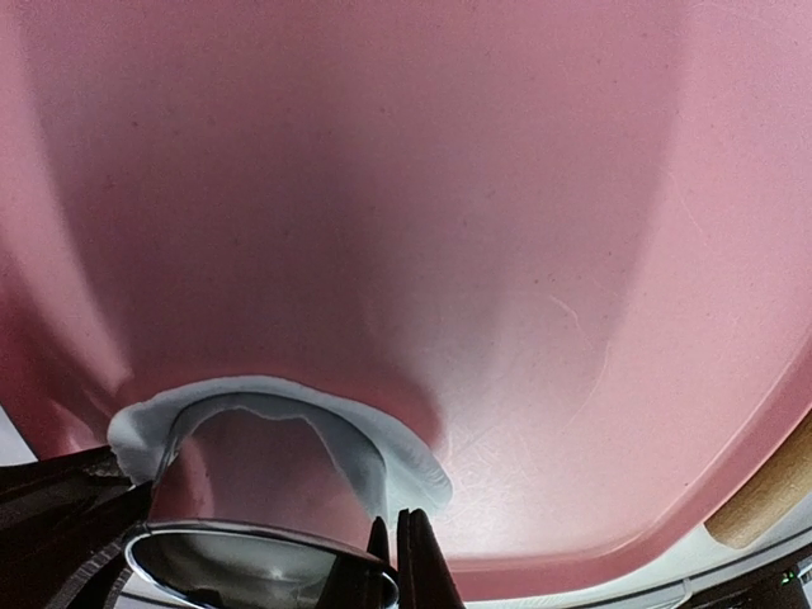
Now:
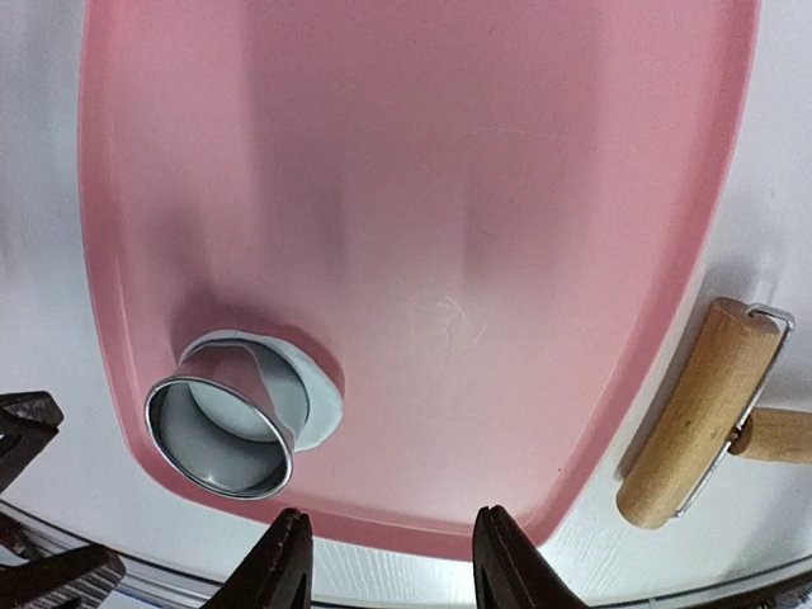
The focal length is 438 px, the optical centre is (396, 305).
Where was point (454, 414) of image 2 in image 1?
[529, 466]
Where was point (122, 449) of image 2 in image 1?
hidden
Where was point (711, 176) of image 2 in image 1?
out of view
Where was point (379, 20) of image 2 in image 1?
out of view
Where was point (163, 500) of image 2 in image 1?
hidden
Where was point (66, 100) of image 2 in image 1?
out of view
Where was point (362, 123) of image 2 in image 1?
out of view
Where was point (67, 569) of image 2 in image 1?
on the gripper
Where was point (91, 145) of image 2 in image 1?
out of view
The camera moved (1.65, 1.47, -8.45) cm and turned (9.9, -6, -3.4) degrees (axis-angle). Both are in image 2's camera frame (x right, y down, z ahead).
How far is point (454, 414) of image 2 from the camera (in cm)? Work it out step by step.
In image 1: (529, 466)
Lens distortion: too large to triangulate
Estimated depth: about 17.2 cm
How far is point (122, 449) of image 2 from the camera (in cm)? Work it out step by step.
In image 1: hidden, so can't triangulate
Estimated depth: about 21.2 cm
